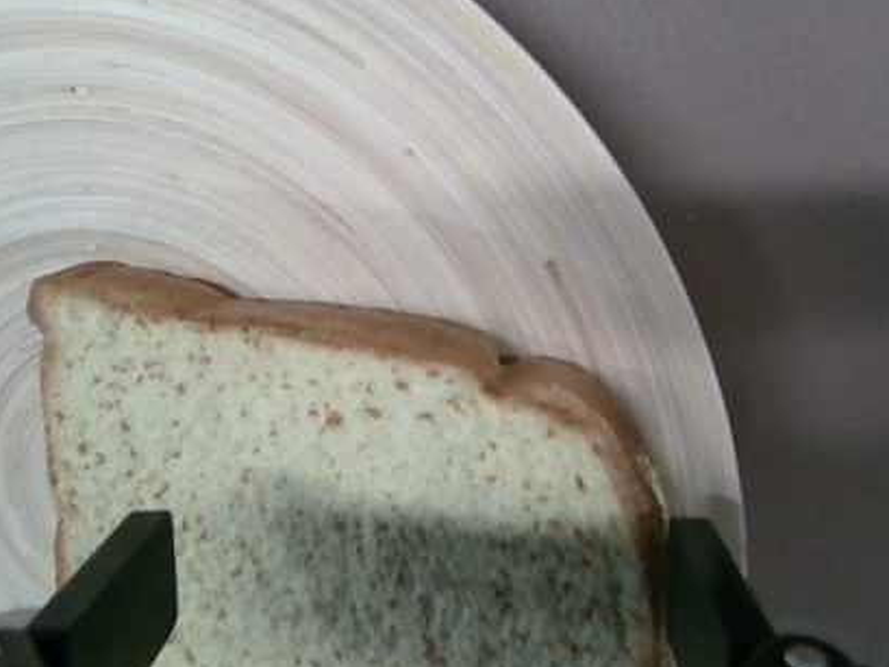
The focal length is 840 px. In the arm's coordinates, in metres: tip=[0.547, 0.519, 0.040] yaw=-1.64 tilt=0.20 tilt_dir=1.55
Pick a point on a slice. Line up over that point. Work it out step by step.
Slice: pixel (348, 496)
Spot straight below the gripper: (428, 535)
Gap right in the image ≈ -0.016 m
Gap up in the image ≈ 0.007 m
Image right, in the arm's axes = (cos(yaw), sin(yaw)) = (cos(-1.64), sin(-1.64)) = (-0.069, -0.998)
Image up, in the arm's axes = (-sin(yaw), cos(yaw)) = (0.998, -0.069)
Move = gap right × image right + gap up × image up = -0.016 × (-0.069, -0.998) + 0.007 × (0.998, -0.069) = (0.008, 0.015) m
New position = tip + move = (0.547, 0.519) + (0.008, 0.015) = (0.555, 0.534) m
Distance to move = √(0.008² + 0.015²) = 0.017 m
Lined up before the move (within 0.02 m)? 0.017 < 0.02, so yes
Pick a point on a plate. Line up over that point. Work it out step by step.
Plate: pixel (109, 140)
Spot straight below the gripper: (428, 535)
Gap right in the image ≈ -0.076 m
Gap up in the image ≈ 0.077 m
Image right, in the arm's axes = (cos(yaw), sin(yaw)) = (cos(-1.64), sin(-1.64)) = (-0.069, -0.998)
Image up, in the arm's axes = (-sin(yaw), cos(yaw)) = (0.998, -0.069)
Move = gap right × image right + gap up × image up = -0.076 × (-0.069, -0.998) + 0.077 × (0.998, -0.069) = (0.082, 0.071) m
New position = tip + move = (0.547, 0.519) + (0.082, 0.071) = (0.629, 0.590) m
Distance to move = √(0.082² + 0.071²) = 0.108 m
Lined up before the move (within 0.02 m)? 0.108 ≥ 0.02, so no
